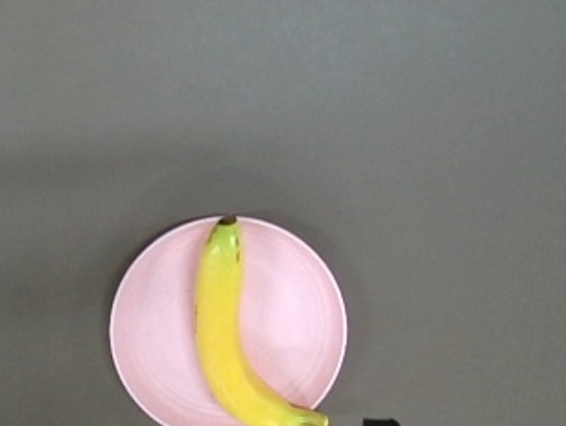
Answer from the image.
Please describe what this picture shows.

The picture shows a yellow banana with a greenish tip lying on a round pink plate on a plain grey surface.

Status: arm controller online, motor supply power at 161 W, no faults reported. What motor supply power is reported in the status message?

The reported motor supply power is 161 W.

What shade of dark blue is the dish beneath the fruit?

The dish is pink, not blue.

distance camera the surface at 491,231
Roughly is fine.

About 63 cm from the camera.

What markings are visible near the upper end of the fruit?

Small dark specks

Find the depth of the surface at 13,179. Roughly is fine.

It's 58 cm away.

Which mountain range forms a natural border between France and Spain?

The Pyrenees

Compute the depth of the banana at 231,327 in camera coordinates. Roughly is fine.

60 cm.

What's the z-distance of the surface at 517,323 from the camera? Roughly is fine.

65 cm, roughly.

